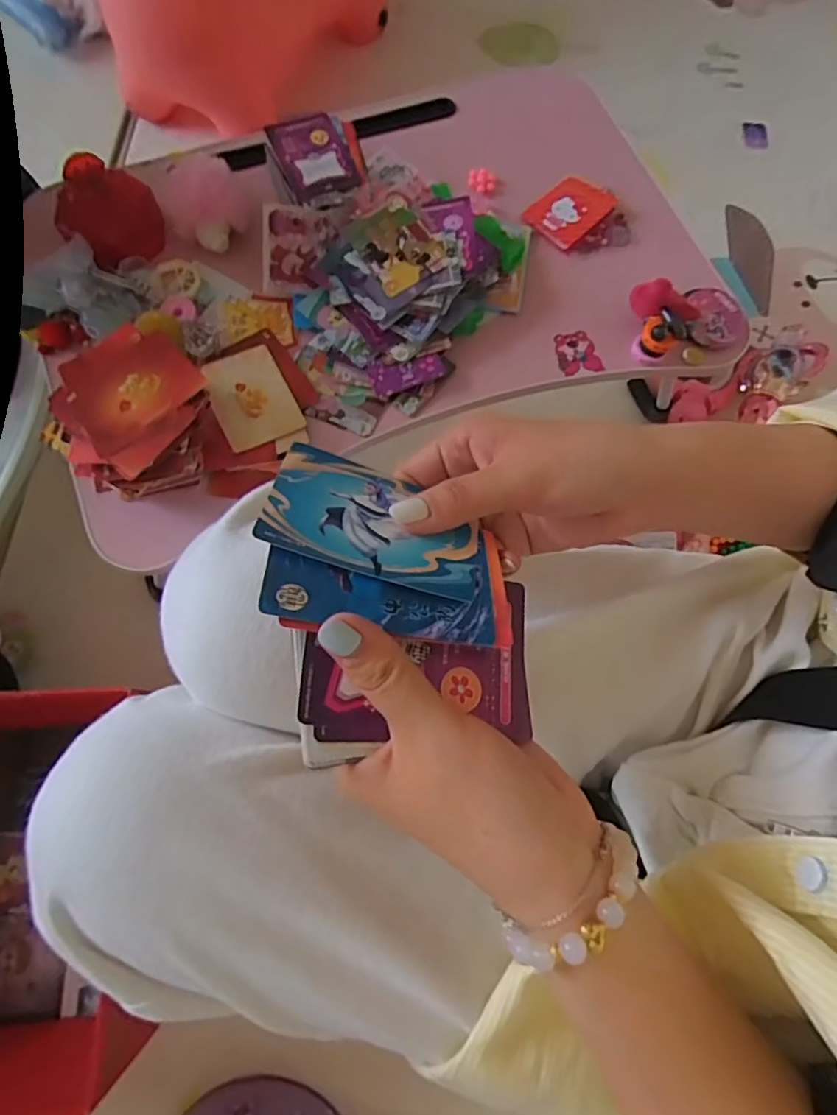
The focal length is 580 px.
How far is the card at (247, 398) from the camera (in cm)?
46.8
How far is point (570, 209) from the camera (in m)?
0.537
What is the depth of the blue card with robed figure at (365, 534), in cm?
23.1
